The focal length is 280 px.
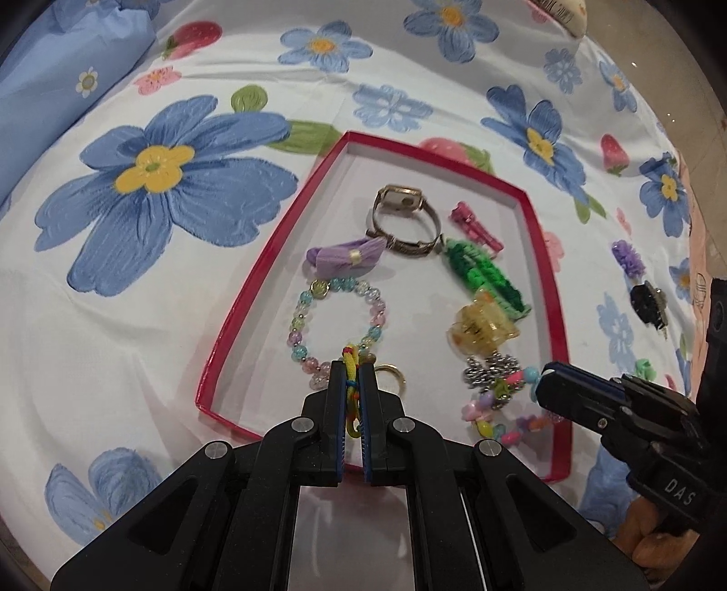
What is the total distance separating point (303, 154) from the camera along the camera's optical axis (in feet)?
0.80

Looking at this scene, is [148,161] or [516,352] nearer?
[516,352]

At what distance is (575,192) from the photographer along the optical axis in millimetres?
362

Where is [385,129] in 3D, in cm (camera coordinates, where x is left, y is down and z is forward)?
(-4.6, -21.8, 31.1)

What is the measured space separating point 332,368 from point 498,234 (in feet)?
0.73

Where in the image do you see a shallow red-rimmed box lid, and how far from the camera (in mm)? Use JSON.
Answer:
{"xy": [523, 191], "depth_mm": 256}

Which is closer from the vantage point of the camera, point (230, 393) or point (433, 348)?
point (230, 393)

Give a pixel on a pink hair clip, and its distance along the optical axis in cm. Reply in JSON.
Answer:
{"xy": [477, 227], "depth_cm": 22.9}

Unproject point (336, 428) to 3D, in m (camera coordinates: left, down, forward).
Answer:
(0.004, 0.039, 0.079)

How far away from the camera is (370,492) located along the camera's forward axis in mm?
114

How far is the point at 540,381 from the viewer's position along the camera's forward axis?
10.7 centimetres

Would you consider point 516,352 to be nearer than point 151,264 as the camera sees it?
No

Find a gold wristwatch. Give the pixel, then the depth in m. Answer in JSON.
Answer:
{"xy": [402, 218], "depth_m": 0.230}

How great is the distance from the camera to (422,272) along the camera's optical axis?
0.20m

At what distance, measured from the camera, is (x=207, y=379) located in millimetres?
117

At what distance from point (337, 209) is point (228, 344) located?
138mm

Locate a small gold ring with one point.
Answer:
(389,377)

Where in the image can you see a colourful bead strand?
(500, 409)

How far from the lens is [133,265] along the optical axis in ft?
0.49

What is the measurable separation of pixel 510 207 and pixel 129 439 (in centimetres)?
38.0

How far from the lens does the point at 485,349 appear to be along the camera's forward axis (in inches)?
6.60

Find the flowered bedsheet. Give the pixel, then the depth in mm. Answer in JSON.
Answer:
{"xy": [136, 318], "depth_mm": 132}

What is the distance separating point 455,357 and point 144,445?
0.18 m
